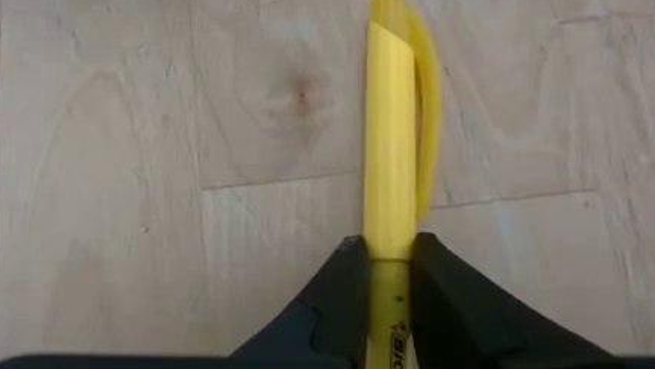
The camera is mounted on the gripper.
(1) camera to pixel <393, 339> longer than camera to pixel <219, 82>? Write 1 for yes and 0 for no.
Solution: 0
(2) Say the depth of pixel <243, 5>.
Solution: 12.5cm
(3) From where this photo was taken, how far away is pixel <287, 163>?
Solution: 12.0cm
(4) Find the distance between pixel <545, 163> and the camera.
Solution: 12.0cm
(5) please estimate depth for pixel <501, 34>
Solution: 12.4cm
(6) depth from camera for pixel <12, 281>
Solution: 11.4cm
